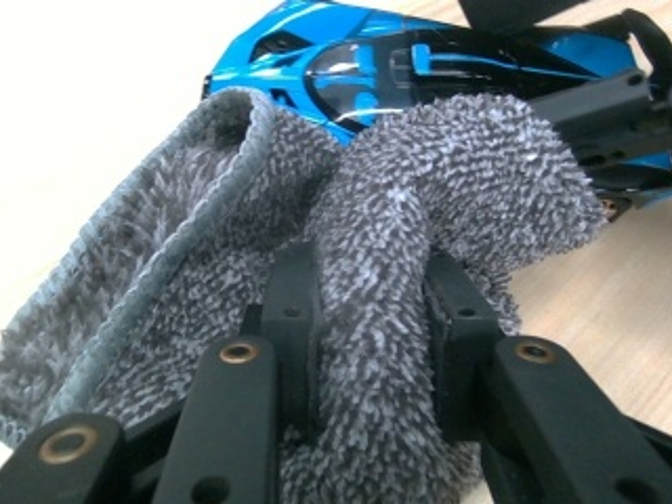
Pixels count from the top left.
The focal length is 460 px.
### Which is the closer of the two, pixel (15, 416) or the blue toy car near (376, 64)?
Pixel (15, 416) is nearer.

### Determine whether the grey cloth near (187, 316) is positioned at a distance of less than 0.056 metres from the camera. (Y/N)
N

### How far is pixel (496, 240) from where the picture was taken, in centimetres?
Estimated at 8.8 centimetres.

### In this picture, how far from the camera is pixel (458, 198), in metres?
Somewhere near 0.082 metres.

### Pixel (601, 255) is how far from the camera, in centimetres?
Roughly 15.4 centimetres from the viewpoint.

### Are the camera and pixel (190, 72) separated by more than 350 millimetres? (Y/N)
N

